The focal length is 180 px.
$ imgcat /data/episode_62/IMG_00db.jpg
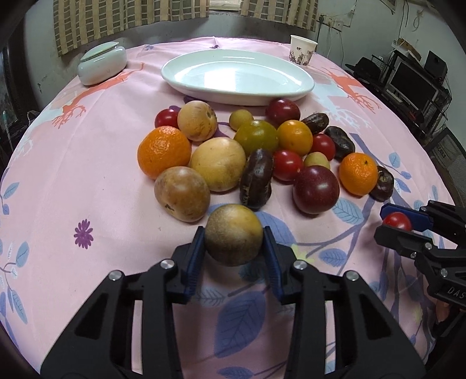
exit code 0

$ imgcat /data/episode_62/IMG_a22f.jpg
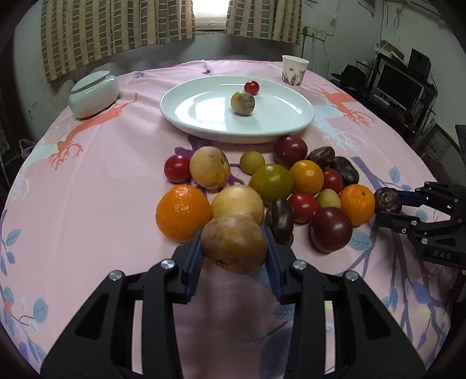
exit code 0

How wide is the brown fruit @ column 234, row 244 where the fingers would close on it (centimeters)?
about 3.6 centimeters
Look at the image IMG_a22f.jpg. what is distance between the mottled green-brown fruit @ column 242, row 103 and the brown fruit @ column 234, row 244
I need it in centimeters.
about 22.5 centimeters
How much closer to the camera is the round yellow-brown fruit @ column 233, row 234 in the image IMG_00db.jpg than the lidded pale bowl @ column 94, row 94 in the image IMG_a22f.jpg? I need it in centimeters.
16.4 centimeters
